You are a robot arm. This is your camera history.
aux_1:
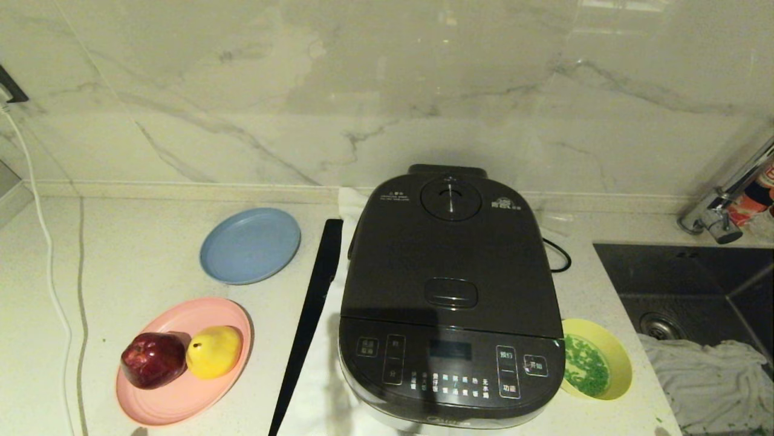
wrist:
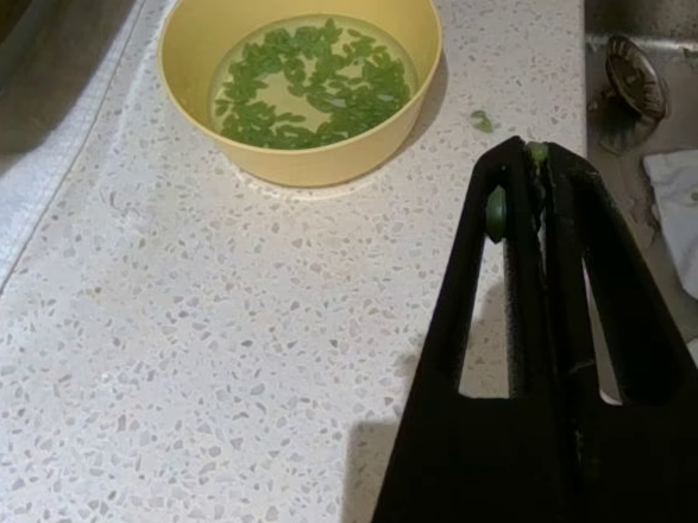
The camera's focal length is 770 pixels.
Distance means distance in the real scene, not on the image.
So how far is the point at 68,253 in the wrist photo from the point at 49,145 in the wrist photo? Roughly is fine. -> Measured in 3D, the distance from the point at 68,253 in the wrist photo to the point at 49,145 in the wrist photo is 6 cm.
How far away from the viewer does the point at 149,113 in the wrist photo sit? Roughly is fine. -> Along the camera's viewing axis, the point at 149,113 in the wrist photo is 38 cm out.
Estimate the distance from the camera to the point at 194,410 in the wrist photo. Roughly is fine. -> In camera coordinates, the point at 194,410 in the wrist photo has a depth of 32 cm.
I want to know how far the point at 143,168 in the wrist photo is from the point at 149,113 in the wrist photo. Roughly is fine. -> Taking depth into account, the point at 143,168 in the wrist photo and the point at 149,113 in the wrist photo are 3 cm apart.
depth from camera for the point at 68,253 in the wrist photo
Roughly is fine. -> From where the picture was taken, the point at 68,253 in the wrist photo is about 36 cm away.
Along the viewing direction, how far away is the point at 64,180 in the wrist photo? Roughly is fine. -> In camera coordinates, the point at 64,180 in the wrist photo has a depth of 38 cm.
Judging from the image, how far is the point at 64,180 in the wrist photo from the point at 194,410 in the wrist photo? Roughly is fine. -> Measured point to point, the point at 64,180 in the wrist photo and the point at 194,410 in the wrist photo are 14 cm apart.
